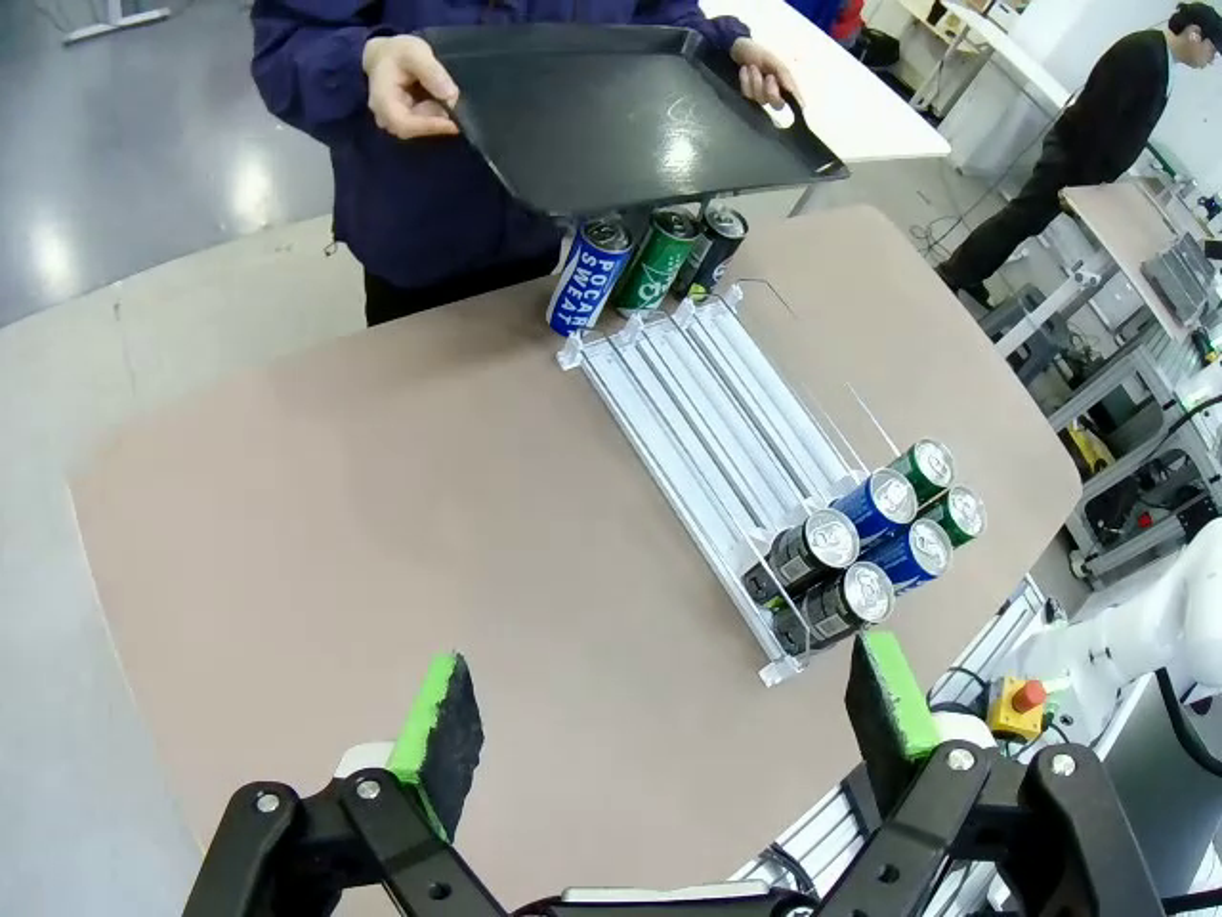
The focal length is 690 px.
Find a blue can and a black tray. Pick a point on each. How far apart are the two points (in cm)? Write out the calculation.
Blue can: pixel (600, 253), depth ~ 60.7 cm
Black tray: pixel (596, 119), depth ~ 61.0 cm
Gap across the image ~ 14.1 cm
Depth gap = 61.0 - 60.7 = 0.3 cm
Total distance = sqrt(gap across the image**2 + depth gap**2) = sqrt(14.1**2 + 0.3**2) = 14.1 cm
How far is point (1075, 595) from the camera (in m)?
2.059
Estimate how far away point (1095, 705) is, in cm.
76.8
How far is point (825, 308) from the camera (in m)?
0.867
